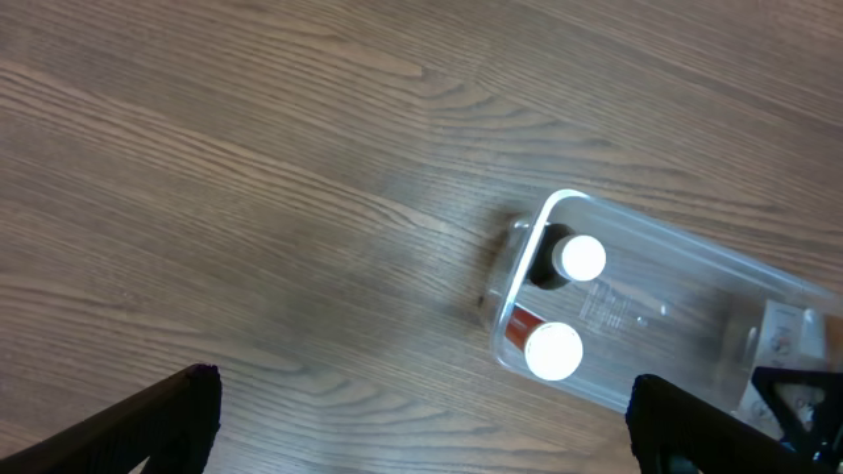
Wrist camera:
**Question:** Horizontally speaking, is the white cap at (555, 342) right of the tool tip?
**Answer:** Yes

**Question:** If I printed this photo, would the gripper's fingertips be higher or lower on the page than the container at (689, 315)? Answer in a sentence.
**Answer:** The gripper's fingertips are lower in the photo.

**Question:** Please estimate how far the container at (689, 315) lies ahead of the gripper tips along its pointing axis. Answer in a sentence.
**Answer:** The forward distance from the fingertips along the approach axis to the container is 26.0cm.

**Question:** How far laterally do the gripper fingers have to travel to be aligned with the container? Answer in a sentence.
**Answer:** Lining my fingers up with the container takes a sideways move of 25.3cm right.

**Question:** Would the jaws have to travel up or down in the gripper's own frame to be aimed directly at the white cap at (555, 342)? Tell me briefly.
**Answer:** Go down.

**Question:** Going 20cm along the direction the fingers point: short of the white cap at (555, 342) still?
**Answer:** No

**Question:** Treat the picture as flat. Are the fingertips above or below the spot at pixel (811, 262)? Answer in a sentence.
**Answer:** The fingertips appear below the spot at pixel (811, 262) in the picture.

